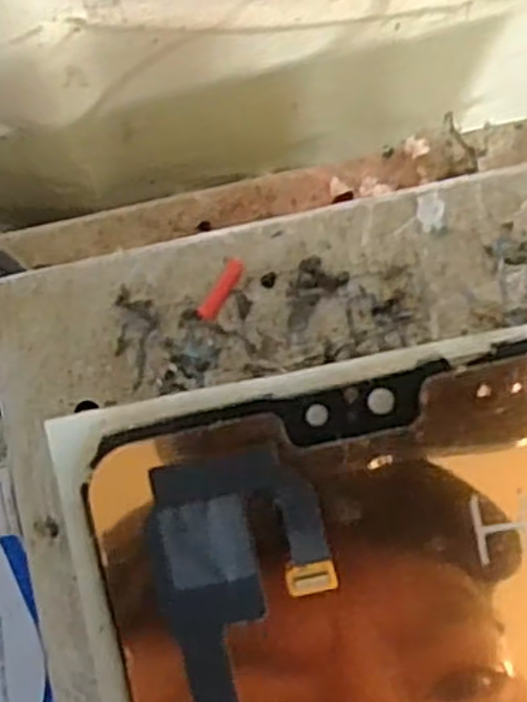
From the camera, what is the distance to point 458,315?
16.2 cm

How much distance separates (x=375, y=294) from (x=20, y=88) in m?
0.171

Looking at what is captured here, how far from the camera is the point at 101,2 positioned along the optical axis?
0.256 metres

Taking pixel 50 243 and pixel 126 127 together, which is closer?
pixel 50 243

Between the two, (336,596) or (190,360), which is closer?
(190,360)

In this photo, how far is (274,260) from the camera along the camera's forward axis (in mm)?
162

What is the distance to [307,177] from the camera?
241 mm

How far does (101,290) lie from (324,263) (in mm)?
44

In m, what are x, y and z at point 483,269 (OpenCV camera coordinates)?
(0.040, -0.014, 0.162)

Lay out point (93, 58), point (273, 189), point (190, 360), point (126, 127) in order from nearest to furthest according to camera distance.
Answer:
point (190, 360)
point (273, 189)
point (93, 58)
point (126, 127)

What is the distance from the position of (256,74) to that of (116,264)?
184 millimetres

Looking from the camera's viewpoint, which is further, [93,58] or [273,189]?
[93,58]

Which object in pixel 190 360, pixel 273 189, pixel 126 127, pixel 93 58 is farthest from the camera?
pixel 126 127

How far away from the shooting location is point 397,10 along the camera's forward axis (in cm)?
29.3

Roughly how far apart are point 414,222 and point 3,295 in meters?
0.083

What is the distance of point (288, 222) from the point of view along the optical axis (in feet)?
0.539

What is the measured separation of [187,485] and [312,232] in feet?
0.244

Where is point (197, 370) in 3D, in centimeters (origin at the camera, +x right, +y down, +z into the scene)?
(-1.4, 0.5, 16.1)

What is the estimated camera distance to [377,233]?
164mm

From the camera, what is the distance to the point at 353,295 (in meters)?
0.163

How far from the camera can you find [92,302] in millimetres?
163

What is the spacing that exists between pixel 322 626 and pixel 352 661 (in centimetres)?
1.4

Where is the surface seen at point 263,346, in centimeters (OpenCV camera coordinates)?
(-0.1, 0.0, 16.2)
